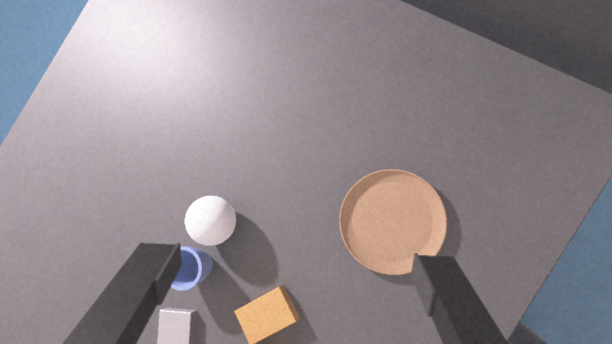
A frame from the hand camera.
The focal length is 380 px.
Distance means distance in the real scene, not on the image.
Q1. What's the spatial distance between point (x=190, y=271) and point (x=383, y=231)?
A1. 27.6 cm

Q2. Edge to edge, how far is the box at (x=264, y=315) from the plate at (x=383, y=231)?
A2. 10.1 cm

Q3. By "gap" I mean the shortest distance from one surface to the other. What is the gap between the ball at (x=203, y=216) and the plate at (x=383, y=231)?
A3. 13.9 cm

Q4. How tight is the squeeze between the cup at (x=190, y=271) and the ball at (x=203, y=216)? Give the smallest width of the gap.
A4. 0.9 cm

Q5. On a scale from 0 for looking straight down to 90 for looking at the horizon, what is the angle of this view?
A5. 15 deg

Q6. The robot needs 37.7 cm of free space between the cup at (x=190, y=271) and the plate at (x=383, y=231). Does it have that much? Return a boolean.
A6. False

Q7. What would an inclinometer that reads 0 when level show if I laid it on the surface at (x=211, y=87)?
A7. 0 deg

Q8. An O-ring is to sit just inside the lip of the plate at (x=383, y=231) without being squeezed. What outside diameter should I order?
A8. 12.9 cm

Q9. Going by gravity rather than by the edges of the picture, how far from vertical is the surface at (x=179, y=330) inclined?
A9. 90 deg

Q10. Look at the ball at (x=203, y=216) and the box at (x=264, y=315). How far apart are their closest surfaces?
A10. 8.7 cm

